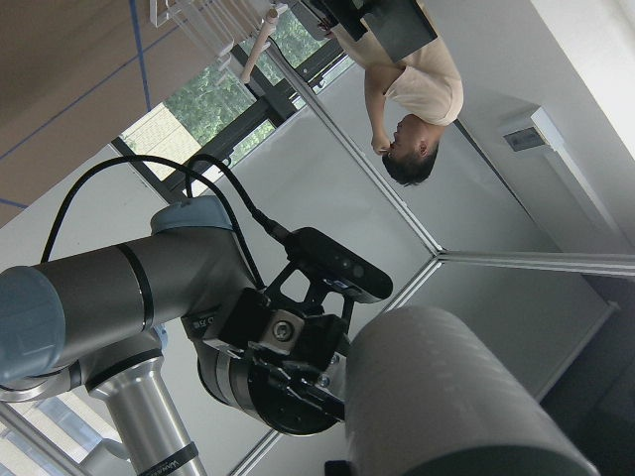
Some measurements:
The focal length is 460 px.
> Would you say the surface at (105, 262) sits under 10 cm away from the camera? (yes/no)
no
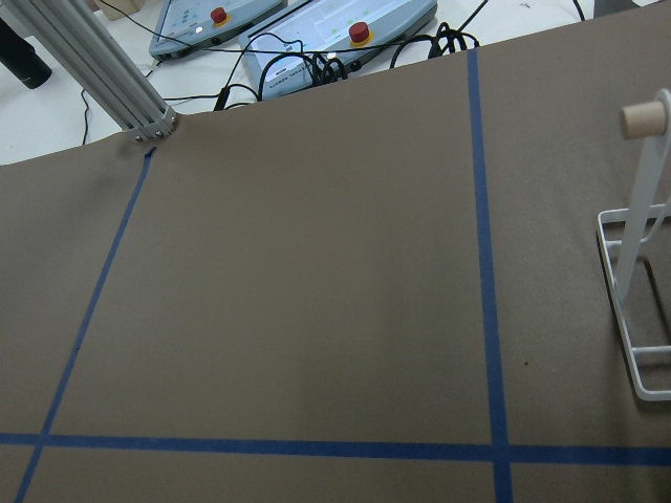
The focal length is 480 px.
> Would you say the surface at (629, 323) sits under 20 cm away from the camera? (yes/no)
no
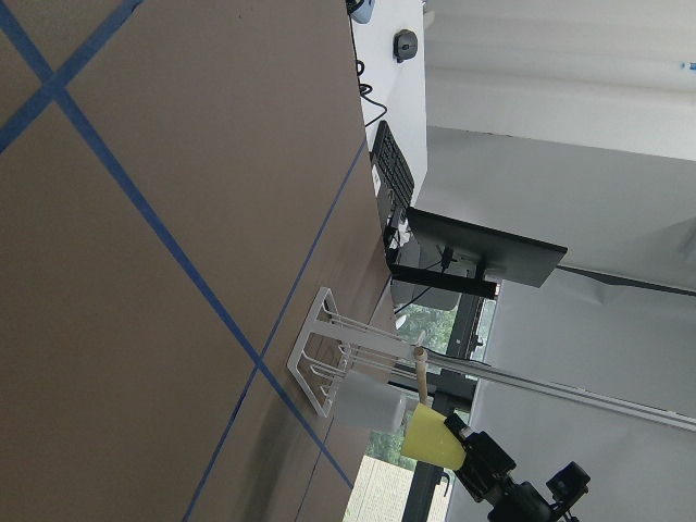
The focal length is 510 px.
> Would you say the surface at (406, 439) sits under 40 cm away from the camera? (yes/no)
no
